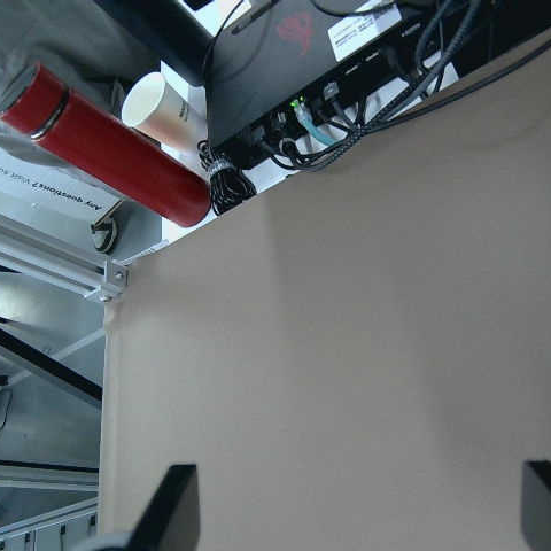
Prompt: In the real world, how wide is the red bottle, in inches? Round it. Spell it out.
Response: Two inches.

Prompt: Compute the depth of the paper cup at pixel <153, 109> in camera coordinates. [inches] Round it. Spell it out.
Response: Twenty-three inches.

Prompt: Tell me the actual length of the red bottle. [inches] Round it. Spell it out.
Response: Nine inches.

